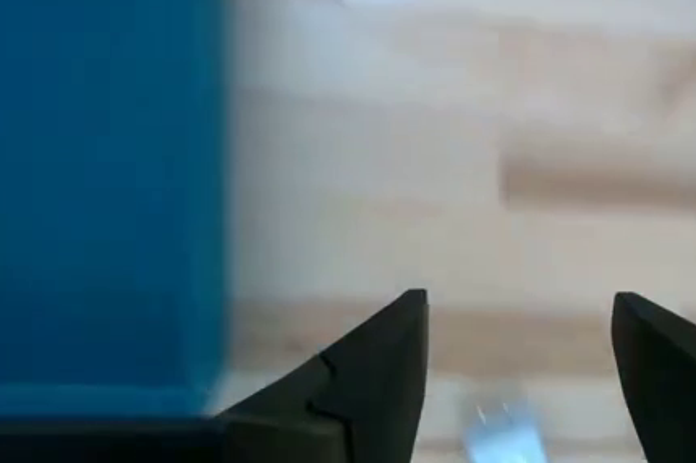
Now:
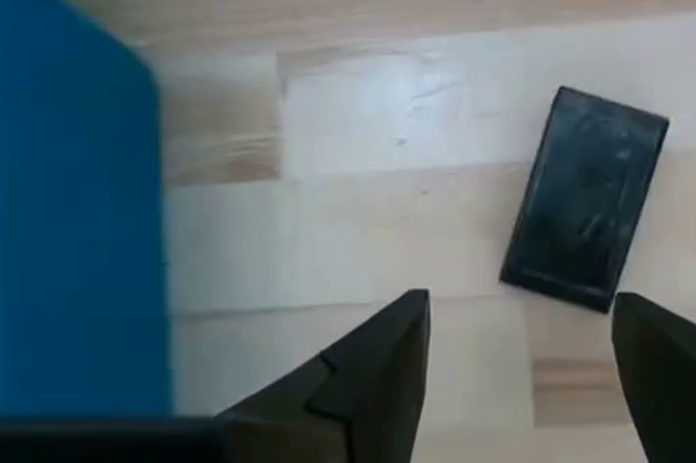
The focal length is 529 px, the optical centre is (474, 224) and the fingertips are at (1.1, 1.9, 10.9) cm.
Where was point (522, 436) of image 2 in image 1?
[495, 221]
